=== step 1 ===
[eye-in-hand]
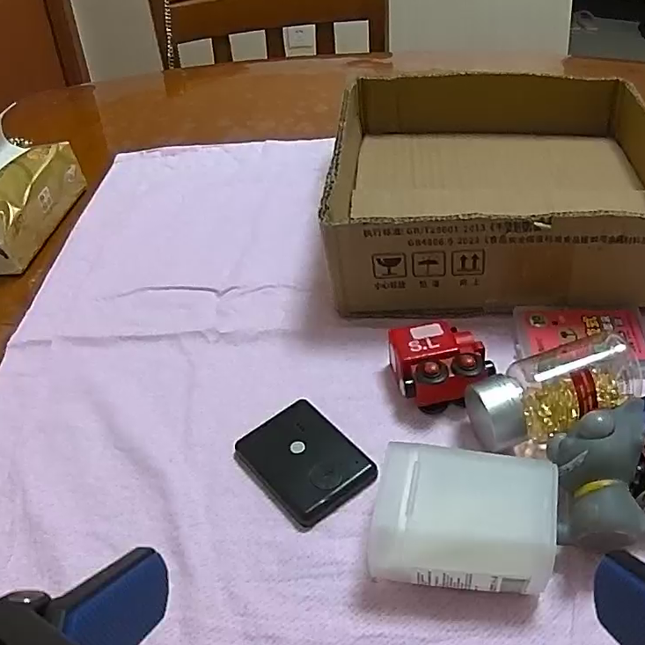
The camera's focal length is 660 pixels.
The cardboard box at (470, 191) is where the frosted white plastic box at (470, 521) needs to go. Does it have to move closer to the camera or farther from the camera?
Farther.
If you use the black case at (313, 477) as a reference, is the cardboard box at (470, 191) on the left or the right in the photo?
Right.
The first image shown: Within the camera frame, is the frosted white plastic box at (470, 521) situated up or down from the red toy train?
Down.
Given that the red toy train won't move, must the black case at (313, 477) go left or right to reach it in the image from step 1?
Right.
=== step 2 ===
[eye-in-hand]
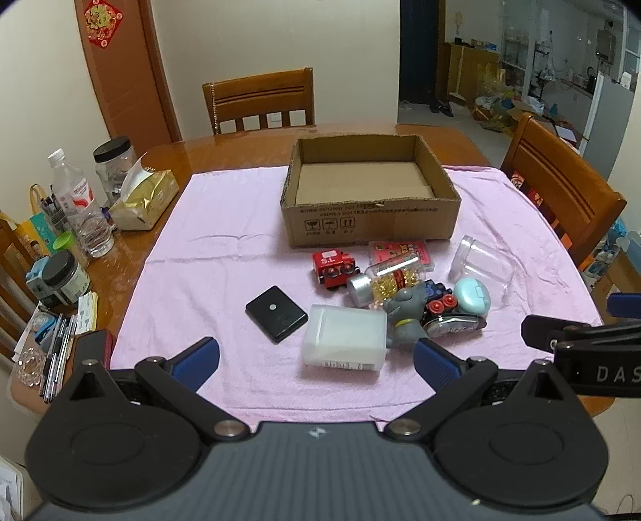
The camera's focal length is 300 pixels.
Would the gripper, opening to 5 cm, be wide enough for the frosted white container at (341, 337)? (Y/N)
N.
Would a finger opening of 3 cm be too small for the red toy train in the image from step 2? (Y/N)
Y.
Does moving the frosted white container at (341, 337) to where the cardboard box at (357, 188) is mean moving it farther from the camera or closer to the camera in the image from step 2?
Farther.
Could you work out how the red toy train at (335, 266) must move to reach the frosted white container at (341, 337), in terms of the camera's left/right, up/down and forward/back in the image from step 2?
Right 0.2 cm, down 7.1 cm, back 8.2 cm.
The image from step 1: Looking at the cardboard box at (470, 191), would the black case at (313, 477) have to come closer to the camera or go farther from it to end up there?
Farther.
